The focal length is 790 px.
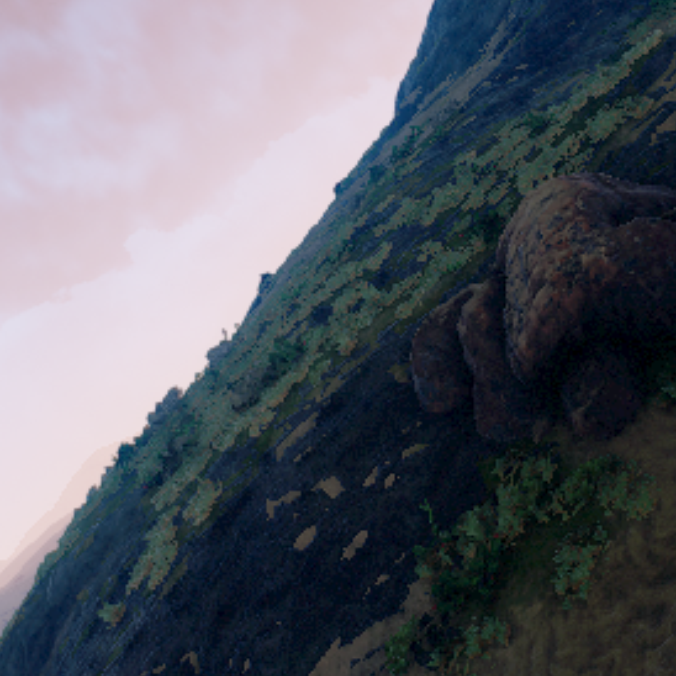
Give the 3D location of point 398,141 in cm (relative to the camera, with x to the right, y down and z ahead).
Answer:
(256, -823, 3214)

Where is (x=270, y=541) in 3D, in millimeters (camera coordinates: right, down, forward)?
(-916, 3040, 13528)

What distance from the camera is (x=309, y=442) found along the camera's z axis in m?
14.5

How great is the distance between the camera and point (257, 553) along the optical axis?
13.6m

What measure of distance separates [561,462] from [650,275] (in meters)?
2.56

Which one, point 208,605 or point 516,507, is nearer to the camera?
point 516,507

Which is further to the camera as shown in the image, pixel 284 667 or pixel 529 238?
pixel 284 667

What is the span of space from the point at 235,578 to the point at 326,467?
2101 millimetres

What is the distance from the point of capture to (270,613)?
12.6 meters

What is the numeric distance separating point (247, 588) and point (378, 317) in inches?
220

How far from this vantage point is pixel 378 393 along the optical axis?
1401 centimetres

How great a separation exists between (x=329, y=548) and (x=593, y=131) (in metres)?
9.09

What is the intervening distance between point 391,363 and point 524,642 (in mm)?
6735

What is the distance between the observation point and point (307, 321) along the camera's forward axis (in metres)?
20.2

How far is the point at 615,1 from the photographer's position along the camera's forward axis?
23557mm

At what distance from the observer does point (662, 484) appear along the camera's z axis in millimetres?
8092

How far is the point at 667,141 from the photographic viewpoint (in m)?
12.5

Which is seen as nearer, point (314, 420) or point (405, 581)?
point (405, 581)

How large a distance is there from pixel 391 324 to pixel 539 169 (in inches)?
180

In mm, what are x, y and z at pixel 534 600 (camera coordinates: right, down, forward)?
(2097, 2661, 8579)

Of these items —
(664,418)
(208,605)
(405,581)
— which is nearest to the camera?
(664,418)

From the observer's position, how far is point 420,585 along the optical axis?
10.5 m

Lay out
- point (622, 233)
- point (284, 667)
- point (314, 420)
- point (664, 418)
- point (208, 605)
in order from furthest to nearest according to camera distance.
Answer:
point (314, 420) → point (208, 605) → point (284, 667) → point (622, 233) → point (664, 418)
